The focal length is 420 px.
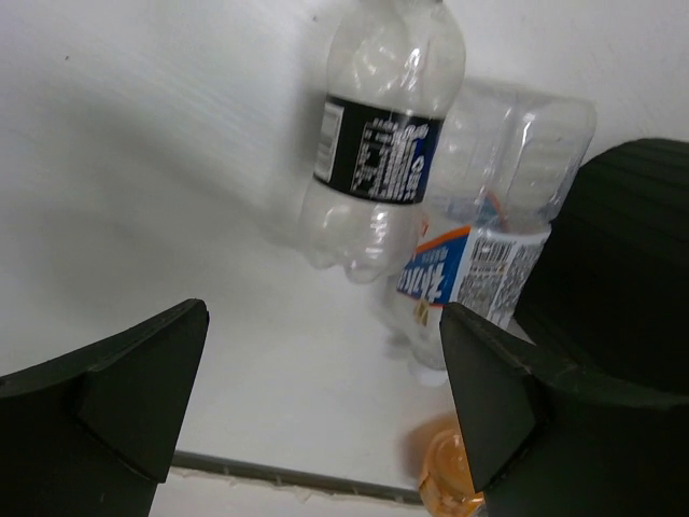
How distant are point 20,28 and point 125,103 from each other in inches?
1.74

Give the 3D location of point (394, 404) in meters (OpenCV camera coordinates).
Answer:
(0.050, 0.123, 0.365)

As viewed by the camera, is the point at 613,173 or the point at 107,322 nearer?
the point at 107,322

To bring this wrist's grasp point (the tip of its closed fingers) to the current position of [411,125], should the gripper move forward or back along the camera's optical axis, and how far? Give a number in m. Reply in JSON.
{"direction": "forward", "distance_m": 0.027}

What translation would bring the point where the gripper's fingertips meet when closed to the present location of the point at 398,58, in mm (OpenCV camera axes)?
(31, -99, 21)

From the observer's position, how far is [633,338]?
0.734 ft

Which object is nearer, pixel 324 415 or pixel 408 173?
pixel 408 173

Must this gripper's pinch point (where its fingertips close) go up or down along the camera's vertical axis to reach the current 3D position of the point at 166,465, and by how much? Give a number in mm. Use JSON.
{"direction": "down", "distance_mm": 41}

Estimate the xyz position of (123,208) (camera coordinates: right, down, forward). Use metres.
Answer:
(-0.110, -0.028, 0.217)

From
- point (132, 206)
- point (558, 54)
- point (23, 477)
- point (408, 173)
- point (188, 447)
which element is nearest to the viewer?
point (23, 477)

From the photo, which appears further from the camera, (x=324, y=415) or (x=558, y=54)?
(x=324, y=415)

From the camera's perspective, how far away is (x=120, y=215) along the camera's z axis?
0.22 meters

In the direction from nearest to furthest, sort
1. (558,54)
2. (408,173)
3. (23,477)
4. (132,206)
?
(23,477)
(408,173)
(132,206)
(558,54)

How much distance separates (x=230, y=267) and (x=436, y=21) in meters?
0.17

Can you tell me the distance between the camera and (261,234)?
0.809 feet

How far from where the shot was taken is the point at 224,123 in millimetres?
210

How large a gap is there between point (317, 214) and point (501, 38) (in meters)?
0.14

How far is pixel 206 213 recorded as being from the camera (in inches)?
9.09

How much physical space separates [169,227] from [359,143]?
116mm

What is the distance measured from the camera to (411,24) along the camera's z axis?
0.17 meters

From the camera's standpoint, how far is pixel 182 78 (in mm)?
195

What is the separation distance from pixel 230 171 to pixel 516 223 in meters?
0.15

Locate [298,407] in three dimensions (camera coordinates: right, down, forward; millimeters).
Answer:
(-30, 114, 333)

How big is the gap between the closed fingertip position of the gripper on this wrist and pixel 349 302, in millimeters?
144

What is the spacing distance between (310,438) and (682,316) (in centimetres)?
27.4

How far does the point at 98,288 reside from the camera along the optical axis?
0.23m

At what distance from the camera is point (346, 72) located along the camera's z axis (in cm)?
18.0
